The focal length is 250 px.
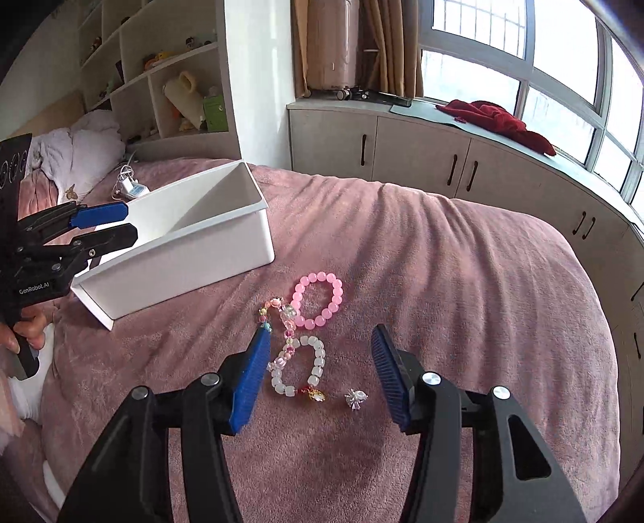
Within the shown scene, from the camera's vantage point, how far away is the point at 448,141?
28.32 inches

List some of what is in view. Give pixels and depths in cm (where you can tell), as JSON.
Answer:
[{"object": "pillow", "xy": [88, 153]}, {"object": "multicoloured bead bracelet", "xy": [278, 311]}, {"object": "white rectangular box", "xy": [226, 241], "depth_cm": 28.3}, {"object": "white bead bracelet", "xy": [300, 368]}, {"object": "pink bead bracelet", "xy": [319, 300]}, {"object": "small silver ring", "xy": [356, 398]}]

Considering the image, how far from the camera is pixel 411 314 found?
0.845ft

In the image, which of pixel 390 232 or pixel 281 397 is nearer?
pixel 281 397

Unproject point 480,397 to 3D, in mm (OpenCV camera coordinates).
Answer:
(55, 45, 64)

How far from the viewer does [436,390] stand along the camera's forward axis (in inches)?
2.62

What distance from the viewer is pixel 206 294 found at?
0.996ft

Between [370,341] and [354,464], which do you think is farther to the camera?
[370,341]

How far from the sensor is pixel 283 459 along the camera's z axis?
0.552 feet

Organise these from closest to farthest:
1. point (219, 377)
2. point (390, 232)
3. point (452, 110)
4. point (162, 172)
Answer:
1. point (219, 377)
2. point (390, 232)
3. point (162, 172)
4. point (452, 110)

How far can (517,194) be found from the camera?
2.365ft

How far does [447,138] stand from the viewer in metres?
0.716

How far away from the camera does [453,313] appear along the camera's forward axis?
25.0cm

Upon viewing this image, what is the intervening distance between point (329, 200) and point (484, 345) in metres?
0.339

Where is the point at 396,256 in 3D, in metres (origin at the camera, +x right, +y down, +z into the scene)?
(0.102, -0.015, 0.329)

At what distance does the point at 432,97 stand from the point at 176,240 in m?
1.494

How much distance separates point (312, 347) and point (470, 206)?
406mm

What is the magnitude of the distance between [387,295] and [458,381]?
129 mm
